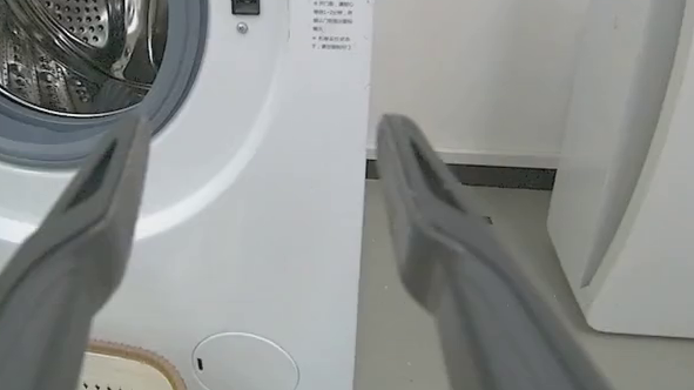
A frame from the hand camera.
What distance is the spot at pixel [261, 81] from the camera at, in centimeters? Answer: ~46.3 centimeters
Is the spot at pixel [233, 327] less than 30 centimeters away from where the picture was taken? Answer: no
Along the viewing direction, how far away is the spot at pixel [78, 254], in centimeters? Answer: ~7.9 centimeters
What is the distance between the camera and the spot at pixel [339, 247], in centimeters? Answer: ~53.6 centimeters
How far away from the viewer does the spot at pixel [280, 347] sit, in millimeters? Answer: ~611 millimeters
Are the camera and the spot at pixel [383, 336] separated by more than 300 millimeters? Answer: yes
